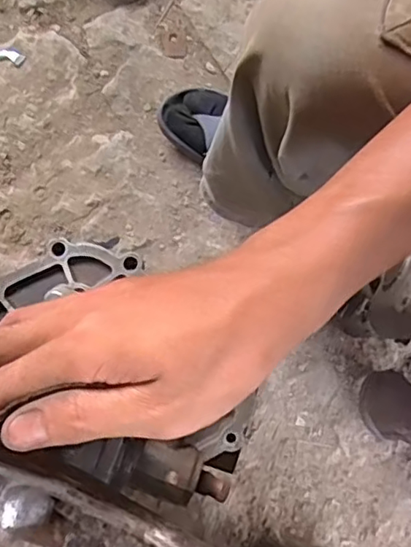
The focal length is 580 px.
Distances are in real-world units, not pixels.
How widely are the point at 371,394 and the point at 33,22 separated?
27.98 inches

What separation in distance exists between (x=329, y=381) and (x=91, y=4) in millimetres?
647

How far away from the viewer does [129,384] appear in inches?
9.02

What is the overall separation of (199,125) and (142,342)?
575mm

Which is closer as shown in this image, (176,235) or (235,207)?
(235,207)

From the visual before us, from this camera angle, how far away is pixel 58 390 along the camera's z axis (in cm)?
23.0

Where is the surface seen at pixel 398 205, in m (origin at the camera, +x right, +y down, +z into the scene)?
(0.083, -0.030, 0.249)

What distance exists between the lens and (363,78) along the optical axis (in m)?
0.31

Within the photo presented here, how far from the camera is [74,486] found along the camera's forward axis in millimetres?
254

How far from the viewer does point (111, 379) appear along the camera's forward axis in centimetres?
22.9

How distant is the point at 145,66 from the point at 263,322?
688 mm

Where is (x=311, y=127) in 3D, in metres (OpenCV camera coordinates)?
(0.065, -0.091, 0.350)

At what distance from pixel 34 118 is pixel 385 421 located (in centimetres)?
62.4

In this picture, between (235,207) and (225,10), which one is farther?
(225,10)

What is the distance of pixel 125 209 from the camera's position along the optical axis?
80.3 cm

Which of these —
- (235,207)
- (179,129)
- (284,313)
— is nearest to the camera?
(284,313)

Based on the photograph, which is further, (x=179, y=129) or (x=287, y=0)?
(x=179, y=129)

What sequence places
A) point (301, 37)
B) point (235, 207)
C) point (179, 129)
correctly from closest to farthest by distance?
point (301, 37) → point (235, 207) → point (179, 129)

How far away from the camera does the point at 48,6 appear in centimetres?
84.8

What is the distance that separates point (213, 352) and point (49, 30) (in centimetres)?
75.9

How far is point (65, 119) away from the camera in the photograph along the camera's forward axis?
82.6cm

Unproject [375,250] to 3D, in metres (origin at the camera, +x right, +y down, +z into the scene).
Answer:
(0.074, -0.011, 0.253)

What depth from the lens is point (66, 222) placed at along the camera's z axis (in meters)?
0.81
